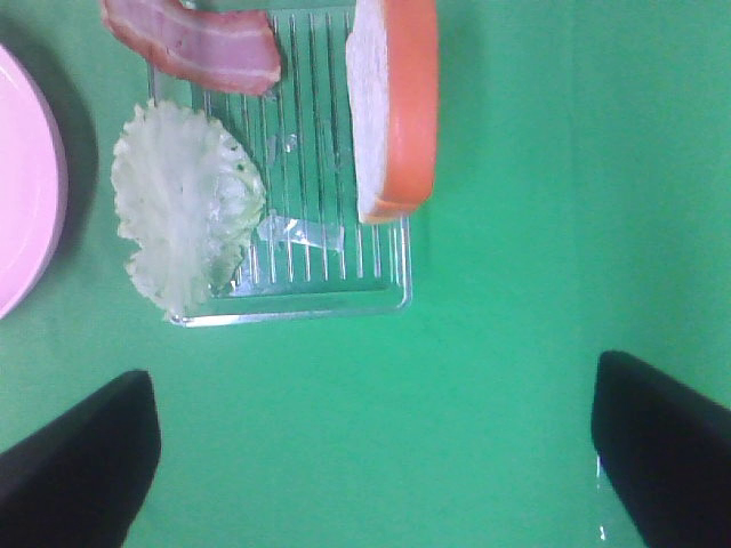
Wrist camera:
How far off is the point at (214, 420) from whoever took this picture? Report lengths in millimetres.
Roughly 362 millimetres.
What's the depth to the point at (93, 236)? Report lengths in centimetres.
Roughly 35.4 centimetres from the viewpoint.
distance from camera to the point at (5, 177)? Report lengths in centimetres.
Roughly 32.7 centimetres.
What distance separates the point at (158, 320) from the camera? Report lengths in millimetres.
The point at (158, 320) sits about 358 millimetres away.
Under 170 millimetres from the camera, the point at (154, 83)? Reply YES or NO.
NO
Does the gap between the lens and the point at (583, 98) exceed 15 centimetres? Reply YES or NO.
YES
